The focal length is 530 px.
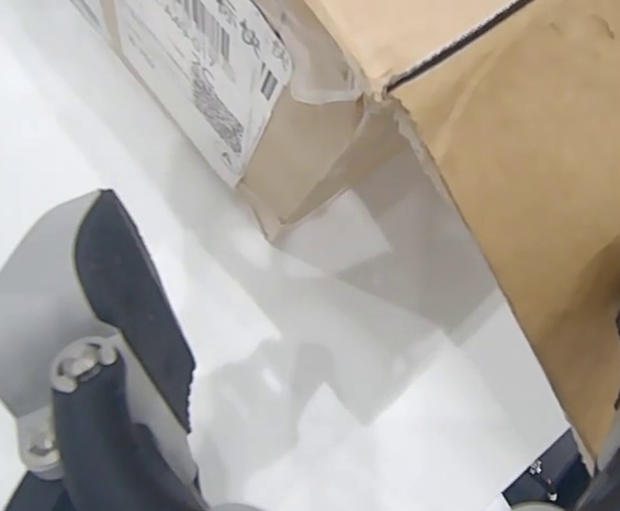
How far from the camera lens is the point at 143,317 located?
10.9 cm

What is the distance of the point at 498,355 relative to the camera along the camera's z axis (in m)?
0.269

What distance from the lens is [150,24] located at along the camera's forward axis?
0.181 metres

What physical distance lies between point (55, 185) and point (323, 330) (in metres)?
0.134

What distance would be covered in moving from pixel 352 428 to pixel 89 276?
0.596ft

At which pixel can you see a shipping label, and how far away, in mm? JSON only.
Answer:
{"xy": [184, 35], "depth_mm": 161}

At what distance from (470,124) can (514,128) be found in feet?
0.038

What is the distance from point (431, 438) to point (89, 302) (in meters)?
0.207

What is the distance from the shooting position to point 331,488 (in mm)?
244

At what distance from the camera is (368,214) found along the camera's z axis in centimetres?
26.4

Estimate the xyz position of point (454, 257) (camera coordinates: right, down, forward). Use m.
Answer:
(0.077, 0.001, 0.271)

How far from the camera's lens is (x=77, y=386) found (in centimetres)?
8.4

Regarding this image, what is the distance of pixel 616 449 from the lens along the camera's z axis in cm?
7.7

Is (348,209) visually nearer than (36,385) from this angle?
No

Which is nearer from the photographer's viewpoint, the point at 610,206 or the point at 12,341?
the point at 12,341

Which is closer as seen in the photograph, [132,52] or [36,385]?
[36,385]

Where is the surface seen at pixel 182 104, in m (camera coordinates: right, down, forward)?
(-0.050, -0.059, 0.209)

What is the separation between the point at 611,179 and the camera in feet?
0.371
